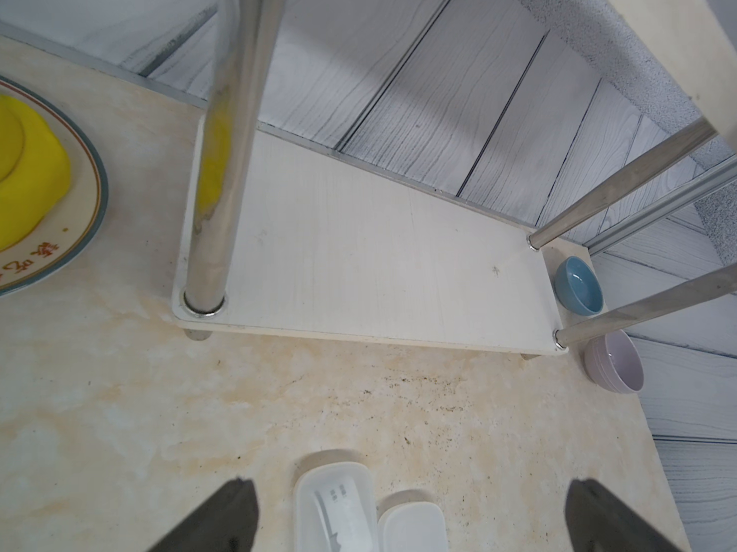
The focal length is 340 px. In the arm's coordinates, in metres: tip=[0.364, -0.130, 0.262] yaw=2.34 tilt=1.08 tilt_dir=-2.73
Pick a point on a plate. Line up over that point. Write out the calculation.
Plate: at (51, 252)
Where the gripper would land: (238, 495)
Gap right in the picture ≈ -0.169 m
Gap up in the picture ≈ 0.151 m
Picture right, in the arm's axes = (cos(yaw), sin(yaw)) = (cos(2.34), sin(2.34)) = (-0.696, 0.718)
Picture up, in the arm's axes = (-sin(yaw), cos(yaw)) = (-0.718, -0.696)
Move = gap right * picture right + gap up * picture up = -0.169 * (-0.696, 0.718) + 0.151 * (-0.718, -0.696) = (0.009, -0.226) m
Goal = tip + move = (0.364, -0.130) + (0.009, -0.226) = (0.373, -0.356) m
Length of the move = sqrt(0.009^2 + (-0.226)^2) = 0.226 m
Already lined up (within 0.02 m)? 0.226 >= 0.02, so no
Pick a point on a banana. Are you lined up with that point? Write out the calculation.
Banana: at (11, 204)
Where the gripper would land: (238, 495)
Gap right in the picture ≈ -0.186 m
Gap up in the picture ≈ 0.159 m
Picture right, in the arm's axes = (cos(yaw), sin(yaw)) = (cos(2.34), sin(2.34)) = (-0.696, 0.718)
Picture up, in the arm's axes = (-sin(yaw), cos(yaw)) = (-0.718, -0.696)
Move = gap right * picture right + gap up * picture up = -0.186 * (-0.696, 0.718) + 0.159 * (-0.718, -0.696) = (0.015, -0.244) m
Goal = tip + move = (0.364, -0.130) + (0.015, -0.244) = (0.379, -0.374) m
Length of the move = sqrt(0.015^2 + (-0.244)^2) = 0.244 m
Lined up (within 0.02 m)? 0.244 >= 0.02, so no
